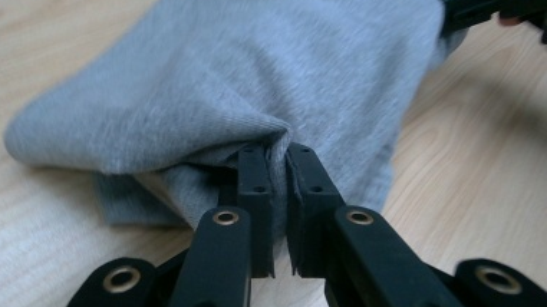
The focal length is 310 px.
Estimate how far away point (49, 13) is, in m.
0.193
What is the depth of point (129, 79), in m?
0.158
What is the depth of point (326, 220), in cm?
7.6
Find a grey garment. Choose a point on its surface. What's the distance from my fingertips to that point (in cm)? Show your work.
Where the fingertips would meet: pixel (269, 171), depth ≈ 11.4 cm
Grey garment: pixel (270, 60), depth ≈ 12.3 cm
Ahead = object depth − fingertip depth = 12.3 − 11.4 = 0.9 cm
Right of the fingertips ≈ 0.1 cm
Down from the fingertips ≈ -4.3 cm
Total distance = √(ahead² + right² + down²) = √(0.9² + 0.1² + (-4.3)²) = 4.4 cm
